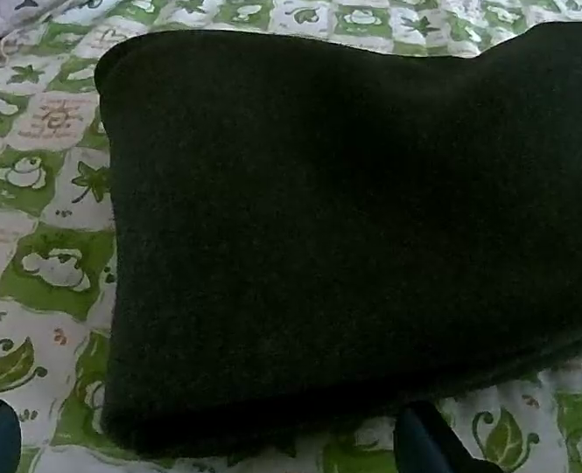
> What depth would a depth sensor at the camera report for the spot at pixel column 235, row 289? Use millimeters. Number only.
124
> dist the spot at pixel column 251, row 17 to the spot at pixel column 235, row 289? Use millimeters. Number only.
276
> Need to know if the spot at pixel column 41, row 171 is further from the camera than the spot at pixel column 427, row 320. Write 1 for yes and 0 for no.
1
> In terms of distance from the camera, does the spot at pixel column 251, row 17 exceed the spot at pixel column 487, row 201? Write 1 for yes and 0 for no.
1
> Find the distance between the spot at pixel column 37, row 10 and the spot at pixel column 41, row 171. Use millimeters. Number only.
166
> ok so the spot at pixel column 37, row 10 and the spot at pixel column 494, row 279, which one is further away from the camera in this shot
spot at pixel column 37, row 10
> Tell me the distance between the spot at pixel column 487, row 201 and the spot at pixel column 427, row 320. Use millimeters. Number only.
44
